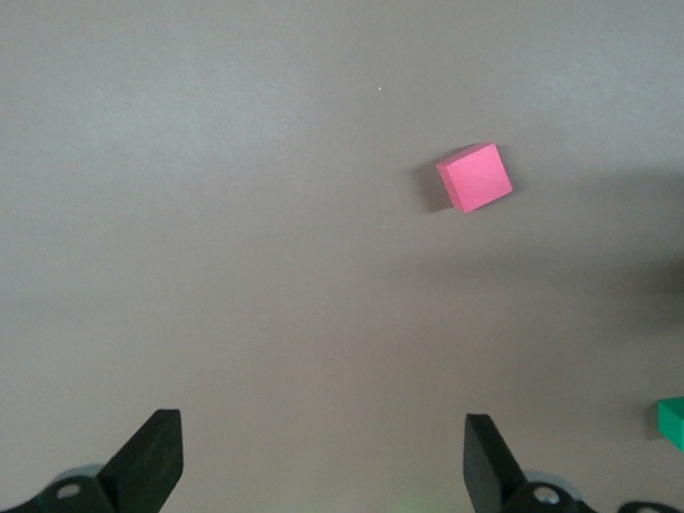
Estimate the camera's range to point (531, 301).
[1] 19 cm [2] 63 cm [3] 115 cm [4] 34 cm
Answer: [2] 63 cm
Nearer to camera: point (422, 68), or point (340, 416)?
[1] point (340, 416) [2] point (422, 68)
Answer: [2] point (422, 68)
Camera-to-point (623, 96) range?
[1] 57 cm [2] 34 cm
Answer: [1] 57 cm
